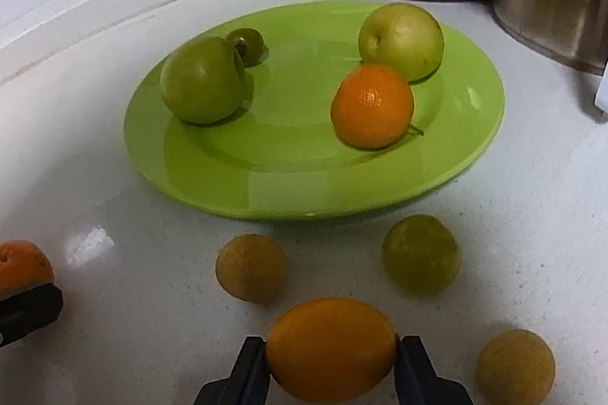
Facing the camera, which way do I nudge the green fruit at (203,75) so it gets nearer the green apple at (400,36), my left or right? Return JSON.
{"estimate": "left"}
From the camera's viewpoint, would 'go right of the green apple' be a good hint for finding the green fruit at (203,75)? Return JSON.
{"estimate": "no"}
